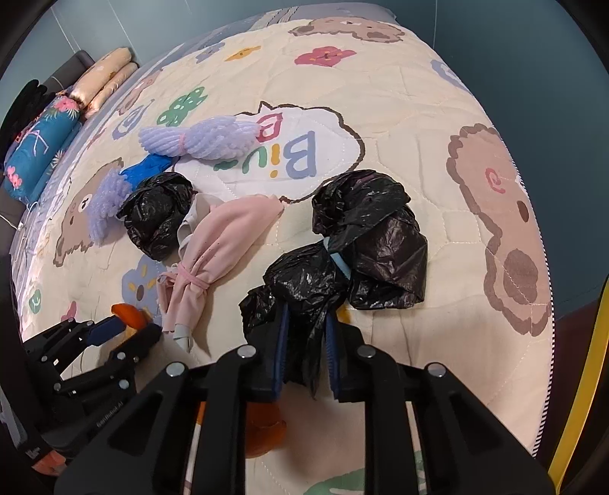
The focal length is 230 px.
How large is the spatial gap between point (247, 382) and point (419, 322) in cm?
9.4

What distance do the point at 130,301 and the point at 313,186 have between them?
194 mm

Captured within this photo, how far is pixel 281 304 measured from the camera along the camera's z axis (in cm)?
11.3

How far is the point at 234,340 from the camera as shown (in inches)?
5.30

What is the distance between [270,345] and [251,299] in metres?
0.05

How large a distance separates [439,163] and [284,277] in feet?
0.46

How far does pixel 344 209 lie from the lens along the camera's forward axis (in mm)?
118

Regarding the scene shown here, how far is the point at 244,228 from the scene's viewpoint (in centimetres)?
15.1

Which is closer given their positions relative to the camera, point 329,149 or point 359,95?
point 329,149

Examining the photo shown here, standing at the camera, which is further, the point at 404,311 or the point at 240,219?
the point at 240,219

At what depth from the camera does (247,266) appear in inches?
6.11

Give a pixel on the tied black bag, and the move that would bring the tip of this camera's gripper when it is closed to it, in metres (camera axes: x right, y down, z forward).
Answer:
(343, 259), offset (0.017, -0.030, -0.017)

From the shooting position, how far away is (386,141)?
0.545ft

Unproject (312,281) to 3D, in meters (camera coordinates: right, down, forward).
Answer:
(0.003, 0.017, 0.115)

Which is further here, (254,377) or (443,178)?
(443,178)

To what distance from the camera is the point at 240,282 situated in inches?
5.97

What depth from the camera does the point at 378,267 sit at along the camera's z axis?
10.1cm

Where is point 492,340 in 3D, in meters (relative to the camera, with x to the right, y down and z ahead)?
(0.109, 0.055, 0.096)
